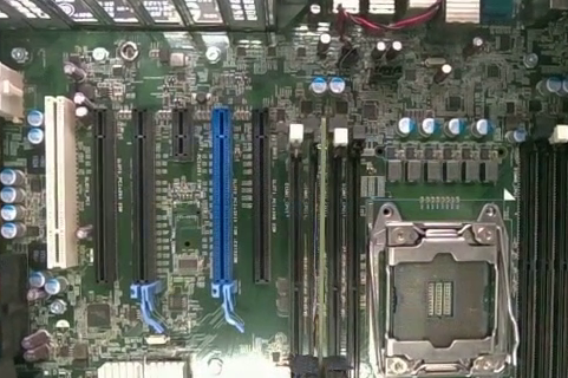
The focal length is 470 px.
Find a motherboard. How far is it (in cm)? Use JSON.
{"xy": [245, 208], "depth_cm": 24.7}
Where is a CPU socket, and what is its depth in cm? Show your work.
Position in the image: (438, 299)
Endpoints: (439, 222), (444, 376)
Size in the image = sqrt((444 - 439)^2 + (376 - 222)^2) = 154 px
True size ≈ 8.3 cm
Depth = focal length * true size / size in the image = 470 * 8.3 / 154 = 25.3 cm
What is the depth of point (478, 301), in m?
0.250
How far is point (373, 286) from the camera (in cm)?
24.5
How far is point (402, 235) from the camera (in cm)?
24.6
